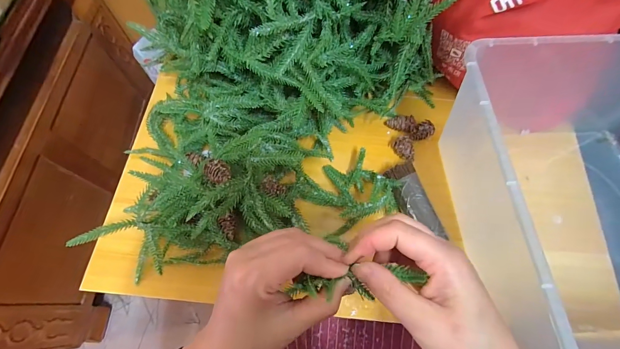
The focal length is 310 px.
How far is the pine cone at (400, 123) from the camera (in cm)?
40.8
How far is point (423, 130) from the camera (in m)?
0.40
